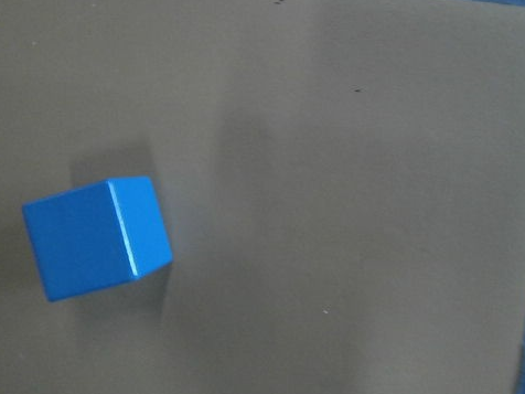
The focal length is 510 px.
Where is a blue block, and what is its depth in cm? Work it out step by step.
Location: (96, 235)
Opposite edges: (35, 254), (161, 218)
Apparent size = sqrt((161 - 35)**2 + (254 - 218)**2) = 131 px
True size ~ 6.4 cm
Distance = focal length * true size / apparent size = 510 * 6.4 / 131 = 24.9 cm
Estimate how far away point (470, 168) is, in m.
0.27
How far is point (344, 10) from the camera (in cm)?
27.5
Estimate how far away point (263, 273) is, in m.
0.28
